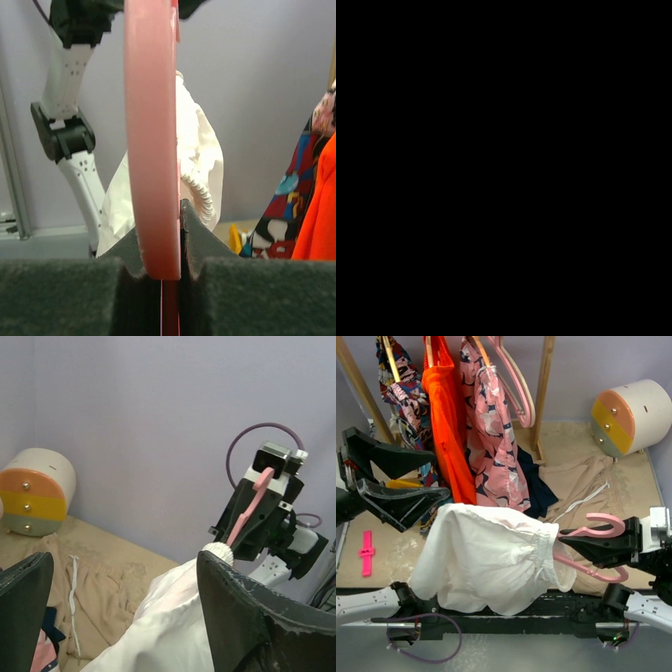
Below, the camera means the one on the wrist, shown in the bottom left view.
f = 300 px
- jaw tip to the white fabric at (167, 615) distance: 8.9 cm
